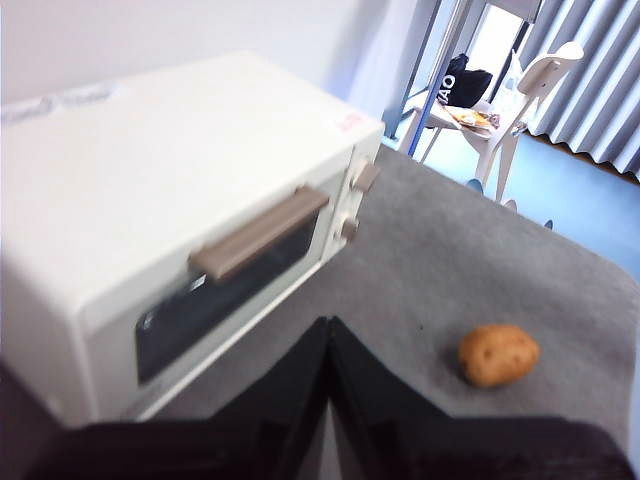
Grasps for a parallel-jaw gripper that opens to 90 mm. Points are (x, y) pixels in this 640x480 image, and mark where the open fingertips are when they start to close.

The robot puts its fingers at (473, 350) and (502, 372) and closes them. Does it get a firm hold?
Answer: No

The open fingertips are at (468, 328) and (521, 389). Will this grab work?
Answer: Yes

